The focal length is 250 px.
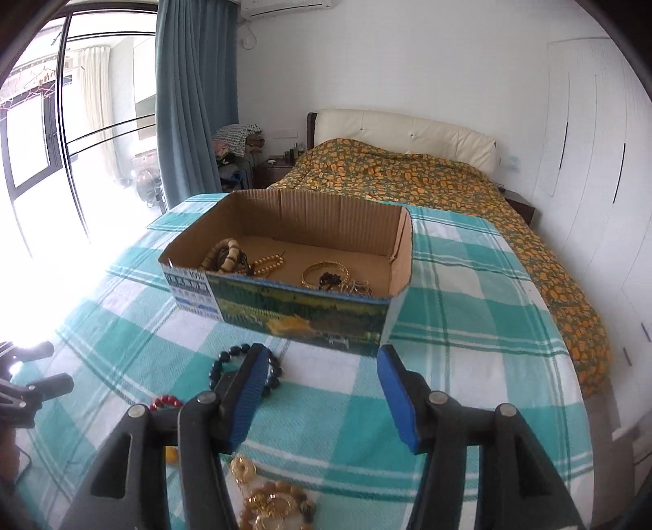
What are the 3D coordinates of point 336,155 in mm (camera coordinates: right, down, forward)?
(120, -984, 1780)

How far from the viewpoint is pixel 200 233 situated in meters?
0.342

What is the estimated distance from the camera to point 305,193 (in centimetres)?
37.0

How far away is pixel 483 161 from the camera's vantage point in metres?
1.693

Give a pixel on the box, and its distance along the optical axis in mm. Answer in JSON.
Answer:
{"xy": [285, 261], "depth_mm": 386}

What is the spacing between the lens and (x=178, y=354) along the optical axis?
251 mm

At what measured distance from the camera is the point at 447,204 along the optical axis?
1.358 meters

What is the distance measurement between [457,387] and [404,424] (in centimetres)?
19.3

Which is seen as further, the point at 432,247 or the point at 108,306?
the point at 432,247

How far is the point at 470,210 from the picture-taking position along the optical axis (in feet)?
4.309

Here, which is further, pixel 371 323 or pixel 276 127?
pixel 276 127

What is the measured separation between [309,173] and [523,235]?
1536mm

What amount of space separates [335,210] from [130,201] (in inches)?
113.66

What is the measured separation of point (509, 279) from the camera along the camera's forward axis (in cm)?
34.6

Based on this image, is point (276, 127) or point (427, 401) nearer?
point (427, 401)

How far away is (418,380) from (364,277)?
0.272 meters

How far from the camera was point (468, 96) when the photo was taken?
149.0 cm

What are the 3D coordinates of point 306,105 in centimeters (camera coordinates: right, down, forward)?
(-13.5, -166.2, 193.9)

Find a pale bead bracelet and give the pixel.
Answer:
(226,257)

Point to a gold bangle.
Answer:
[326,271]
